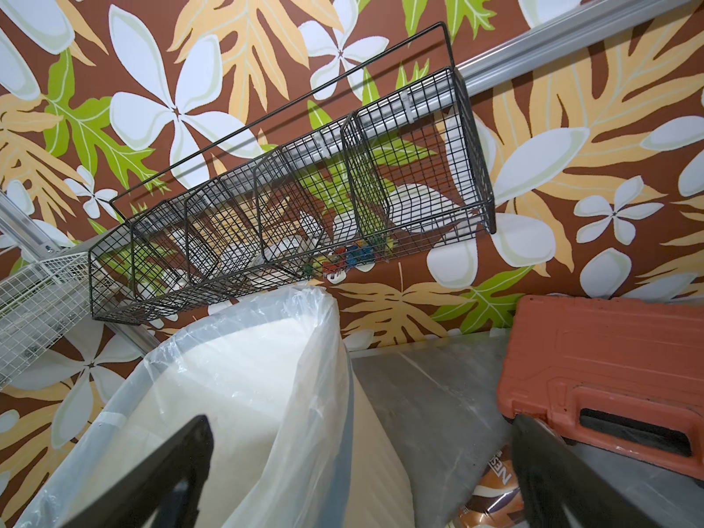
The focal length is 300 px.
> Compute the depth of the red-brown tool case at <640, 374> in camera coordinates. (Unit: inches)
The red-brown tool case at <640, 374> sits about 12.9 inches away.
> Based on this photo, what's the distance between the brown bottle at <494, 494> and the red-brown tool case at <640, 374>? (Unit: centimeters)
They're about 20.9 centimeters apart.
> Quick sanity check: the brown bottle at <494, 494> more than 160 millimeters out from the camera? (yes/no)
Yes.
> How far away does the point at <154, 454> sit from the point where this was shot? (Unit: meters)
Looks like 0.076 meters.
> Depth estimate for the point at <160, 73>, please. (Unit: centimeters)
The depth is 39.4 centimeters.
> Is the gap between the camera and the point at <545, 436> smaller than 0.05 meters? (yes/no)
No.
